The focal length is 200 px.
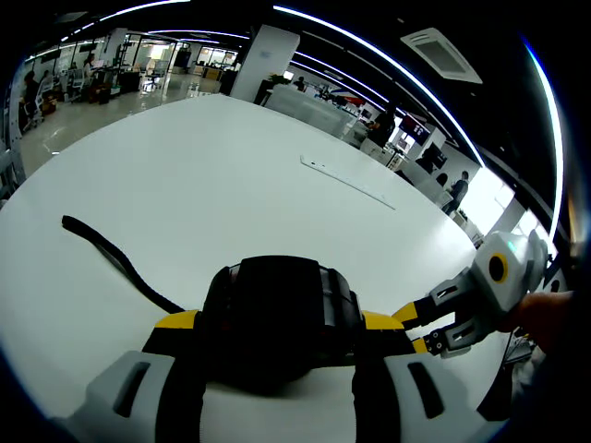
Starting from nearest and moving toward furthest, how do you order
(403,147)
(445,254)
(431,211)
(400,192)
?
(445,254) < (400,192) < (431,211) < (403,147)

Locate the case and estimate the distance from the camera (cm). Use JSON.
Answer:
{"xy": [277, 295], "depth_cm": 7.4}

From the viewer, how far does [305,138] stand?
62.7cm

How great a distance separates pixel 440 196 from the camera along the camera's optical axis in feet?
4.87

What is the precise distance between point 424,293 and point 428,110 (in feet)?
19.03

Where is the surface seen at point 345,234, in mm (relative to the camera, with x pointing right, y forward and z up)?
(87, 282, -20)

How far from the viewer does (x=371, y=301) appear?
201 mm

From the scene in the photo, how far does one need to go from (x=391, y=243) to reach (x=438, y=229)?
48.6 cm

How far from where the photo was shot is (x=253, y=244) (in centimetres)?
19.8

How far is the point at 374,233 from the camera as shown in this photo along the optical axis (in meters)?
0.33

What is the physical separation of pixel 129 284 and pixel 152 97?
4.49 metres

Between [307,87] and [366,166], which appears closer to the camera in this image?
[366,166]

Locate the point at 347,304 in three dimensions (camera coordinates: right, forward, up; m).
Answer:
(0.028, 0.082, -0.039)

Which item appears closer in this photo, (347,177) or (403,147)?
(347,177)

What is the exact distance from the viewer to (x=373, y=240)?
306 mm

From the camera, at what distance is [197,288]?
13.8 centimetres

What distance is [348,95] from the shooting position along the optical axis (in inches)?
196.11

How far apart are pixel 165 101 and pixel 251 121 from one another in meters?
3.51
